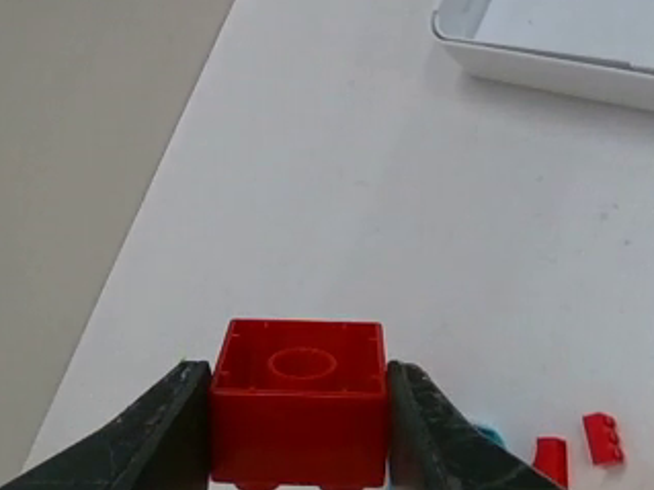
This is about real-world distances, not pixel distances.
### How far is it from pixel (570, 56) over to pixel (3, 378)?
45.7 centimetres.

### How far is it from pixel (308, 476) over to pixel (437, 152)?
37.4 centimetres.

### How far is it from pixel (48, 208) over to pixel (398, 251)?
26.5 centimetres.

### Distance of pixel (48, 208) from the lens?
58.3 centimetres.

### Estimate depth: pixel (437, 152).
49.4 centimetres.

